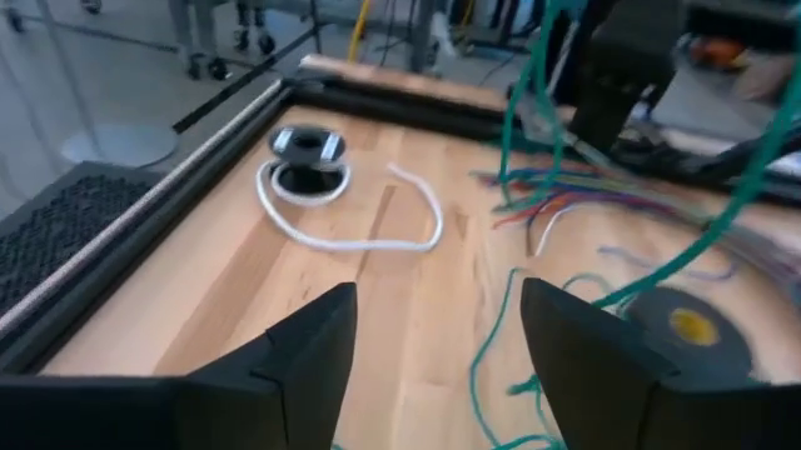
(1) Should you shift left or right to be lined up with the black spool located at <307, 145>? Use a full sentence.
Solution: In this image, the black spool located at <307, 145> sits on the gripper's left.
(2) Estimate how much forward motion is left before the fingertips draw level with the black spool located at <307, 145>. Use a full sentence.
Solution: The along-axis distance from the fingertips to the black spool located at <307, 145> works out to 274 millimeters.
